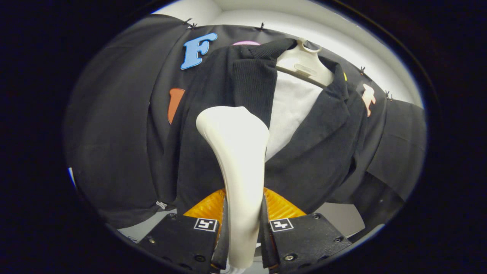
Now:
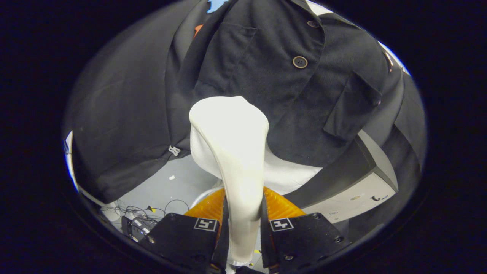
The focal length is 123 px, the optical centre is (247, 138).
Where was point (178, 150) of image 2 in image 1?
[165, 205]
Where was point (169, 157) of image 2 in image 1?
[157, 209]
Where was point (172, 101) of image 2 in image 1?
[156, 167]
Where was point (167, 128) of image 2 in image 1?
[154, 188]
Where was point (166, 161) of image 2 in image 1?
[155, 212]
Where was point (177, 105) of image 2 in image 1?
[160, 171]
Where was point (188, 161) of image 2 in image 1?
hidden
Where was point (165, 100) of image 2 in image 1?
[150, 167]
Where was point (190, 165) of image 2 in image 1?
hidden
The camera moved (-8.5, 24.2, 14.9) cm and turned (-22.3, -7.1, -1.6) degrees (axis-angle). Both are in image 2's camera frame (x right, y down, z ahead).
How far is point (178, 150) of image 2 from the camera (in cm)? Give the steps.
In image 1: (165, 205)
Lens distortion: too large to triangulate
Estimated depth ≈ 107.6 cm
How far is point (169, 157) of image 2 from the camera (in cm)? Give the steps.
In image 1: (157, 209)
Lens distortion: too large to triangulate
Estimated depth ≈ 104.9 cm
